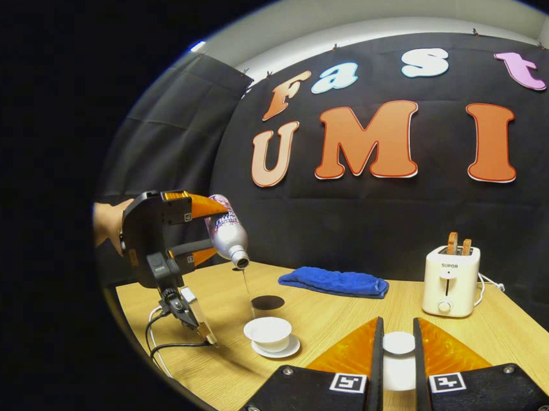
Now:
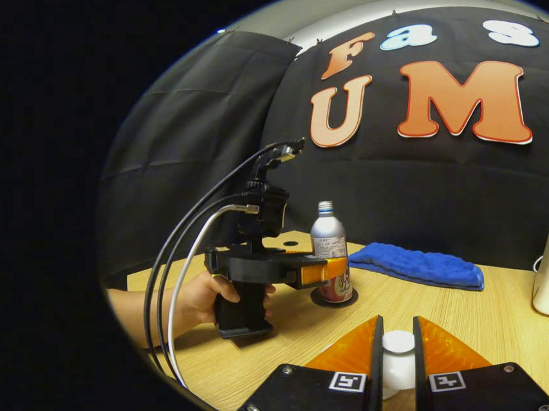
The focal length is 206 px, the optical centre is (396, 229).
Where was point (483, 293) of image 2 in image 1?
[382, 300]
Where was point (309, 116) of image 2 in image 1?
[251, 156]
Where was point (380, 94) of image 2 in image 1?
[305, 138]
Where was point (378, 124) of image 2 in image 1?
[302, 166]
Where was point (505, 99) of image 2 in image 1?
[397, 138]
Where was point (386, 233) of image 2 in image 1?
[312, 258]
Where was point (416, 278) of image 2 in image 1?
[330, 291]
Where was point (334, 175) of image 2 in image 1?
[271, 211]
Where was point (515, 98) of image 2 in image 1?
[405, 135]
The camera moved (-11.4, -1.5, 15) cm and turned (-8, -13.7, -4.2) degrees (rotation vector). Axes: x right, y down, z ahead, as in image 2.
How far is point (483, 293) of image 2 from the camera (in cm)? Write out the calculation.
Match in image 1: (382, 300)
Lens distortion: too large to triangulate
Estimated depth ~ 41.9 cm
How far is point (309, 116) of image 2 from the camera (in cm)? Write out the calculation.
Match in image 1: (251, 156)
Lens distortion: too large to triangulate
Estimated depth ~ 68.7 cm
